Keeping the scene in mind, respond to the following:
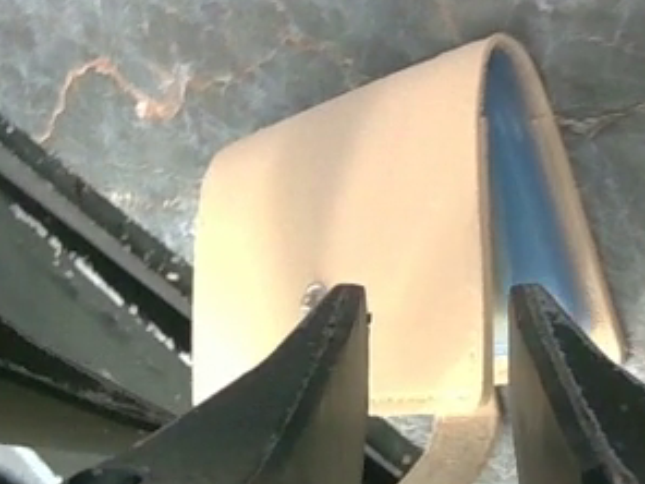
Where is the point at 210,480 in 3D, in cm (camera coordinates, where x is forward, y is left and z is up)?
(7.6, 0.8, -1.9)

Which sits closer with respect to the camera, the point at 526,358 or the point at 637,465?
the point at 637,465

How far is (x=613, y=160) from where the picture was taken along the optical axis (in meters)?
0.192

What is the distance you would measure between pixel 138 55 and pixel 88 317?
11.8 centimetres

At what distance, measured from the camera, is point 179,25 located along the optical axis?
292 millimetres

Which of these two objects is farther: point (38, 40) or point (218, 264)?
point (38, 40)

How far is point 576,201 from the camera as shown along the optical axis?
200mm

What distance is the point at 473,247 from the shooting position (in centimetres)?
18.6

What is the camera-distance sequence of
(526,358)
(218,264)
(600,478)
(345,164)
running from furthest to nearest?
(218,264) → (345,164) → (526,358) → (600,478)

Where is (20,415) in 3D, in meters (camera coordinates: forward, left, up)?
(0.178, 0.053, -0.031)

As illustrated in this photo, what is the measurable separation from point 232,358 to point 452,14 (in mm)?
103

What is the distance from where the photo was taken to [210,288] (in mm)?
254

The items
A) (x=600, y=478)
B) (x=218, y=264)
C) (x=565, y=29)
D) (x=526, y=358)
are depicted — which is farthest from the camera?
(x=218, y=264)

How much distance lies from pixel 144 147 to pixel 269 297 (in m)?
0.109

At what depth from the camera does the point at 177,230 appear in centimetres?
32.2

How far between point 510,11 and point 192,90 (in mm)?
125

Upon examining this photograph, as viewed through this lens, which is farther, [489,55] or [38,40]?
[38,40]

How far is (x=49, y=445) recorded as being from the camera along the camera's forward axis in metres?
0.188

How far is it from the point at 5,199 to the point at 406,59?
240 mm

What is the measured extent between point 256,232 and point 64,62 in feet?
0.471

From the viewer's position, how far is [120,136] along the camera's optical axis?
1.091 ft

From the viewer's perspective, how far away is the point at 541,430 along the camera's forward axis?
0.096 metres

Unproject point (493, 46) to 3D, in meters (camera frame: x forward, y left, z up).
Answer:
(0.197, -0.037, 0.042)
